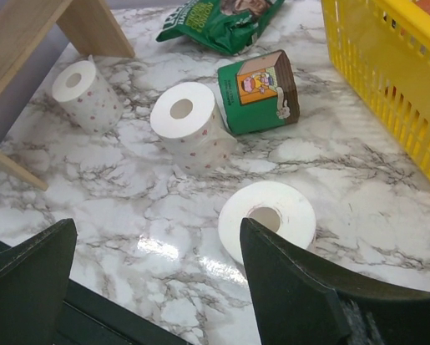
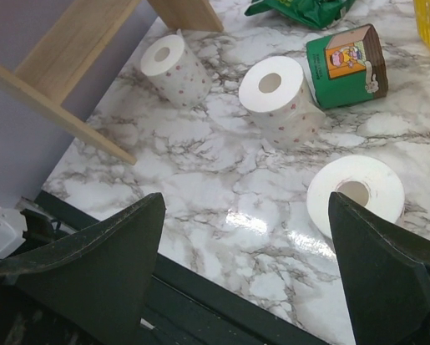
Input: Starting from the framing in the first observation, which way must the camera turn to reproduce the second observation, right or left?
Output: left
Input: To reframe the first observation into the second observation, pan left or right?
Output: left
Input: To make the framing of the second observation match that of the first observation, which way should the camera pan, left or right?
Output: right
